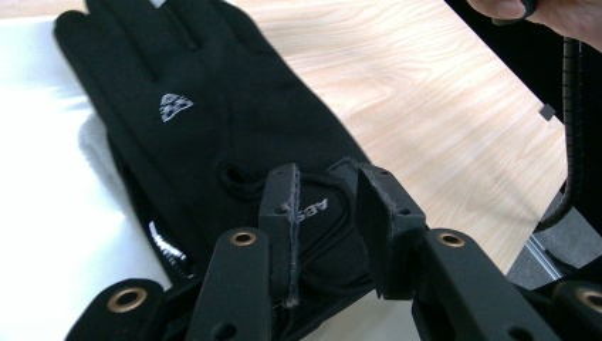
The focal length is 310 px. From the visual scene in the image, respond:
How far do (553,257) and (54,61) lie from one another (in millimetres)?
1674

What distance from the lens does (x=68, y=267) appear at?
0.177 metres

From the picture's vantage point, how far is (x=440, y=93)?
0.424 metres

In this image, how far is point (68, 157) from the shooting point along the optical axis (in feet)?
0.668

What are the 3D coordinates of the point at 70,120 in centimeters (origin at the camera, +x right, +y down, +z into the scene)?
(-16.3, -3.6, 21.5)

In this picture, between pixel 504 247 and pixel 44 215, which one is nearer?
pixel 44 215

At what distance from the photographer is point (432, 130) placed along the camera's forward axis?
375 mm

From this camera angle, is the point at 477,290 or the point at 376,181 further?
the point at 376,181

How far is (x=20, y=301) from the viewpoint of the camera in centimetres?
16.2

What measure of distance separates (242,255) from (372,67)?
37.2 centimetres

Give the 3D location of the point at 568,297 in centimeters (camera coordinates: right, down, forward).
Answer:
(5.0, 2.4, 5.7)

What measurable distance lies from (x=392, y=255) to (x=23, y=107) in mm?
255

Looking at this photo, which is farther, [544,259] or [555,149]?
[544,259]

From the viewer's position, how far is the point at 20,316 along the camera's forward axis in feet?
0.523

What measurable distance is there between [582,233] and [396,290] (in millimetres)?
1907

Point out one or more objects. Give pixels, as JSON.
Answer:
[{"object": "black glove", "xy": [212, 128]}]

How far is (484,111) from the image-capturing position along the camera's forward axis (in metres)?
0.444

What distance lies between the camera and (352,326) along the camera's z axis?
224 millimetres
